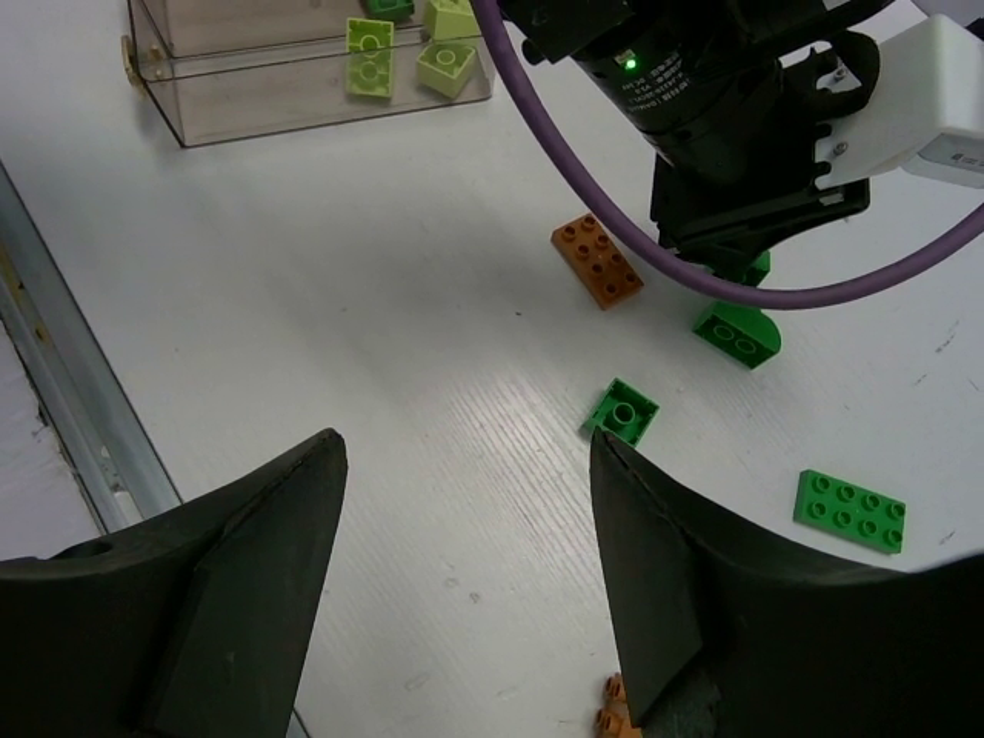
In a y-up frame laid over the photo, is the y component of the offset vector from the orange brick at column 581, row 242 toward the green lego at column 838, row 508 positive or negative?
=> Negative.
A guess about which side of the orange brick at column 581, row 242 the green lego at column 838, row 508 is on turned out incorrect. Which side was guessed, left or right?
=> Left.
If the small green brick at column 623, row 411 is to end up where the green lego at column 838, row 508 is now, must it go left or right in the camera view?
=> Right.
